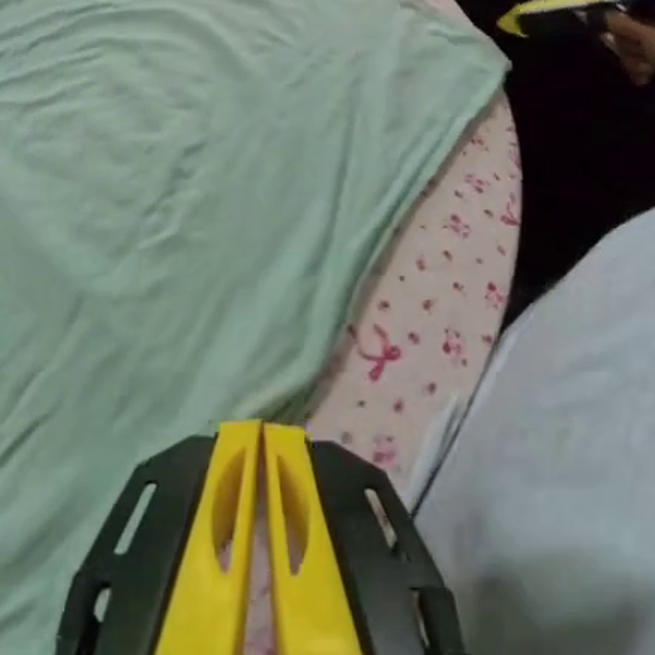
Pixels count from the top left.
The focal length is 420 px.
Operator: Estimate how far the spot at pixel 29,624 lies from the spot at pixel 426,456 in the physical scene. Measure in inches. Leave out the unit.
Robot: 9.4
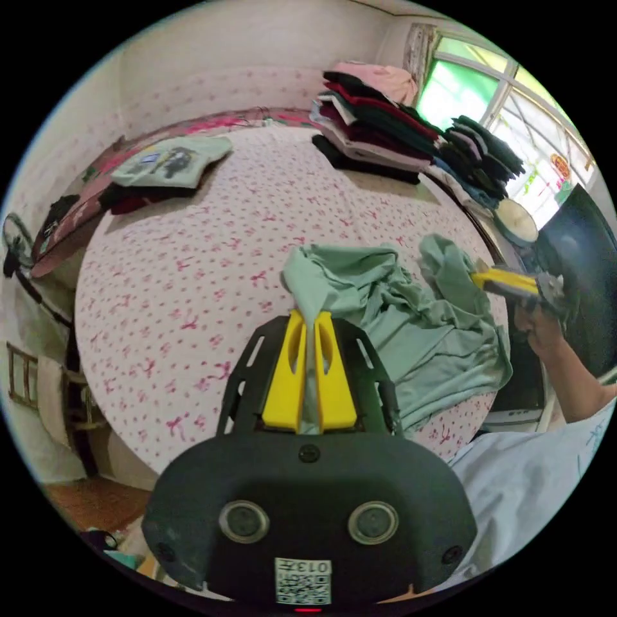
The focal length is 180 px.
Operator: Estimate how far the spot at pixel 331,186 lies from the spot at pixel 265,197 in the physical scene. Measure in inches. Leave out the unit.
Robot: 7.1
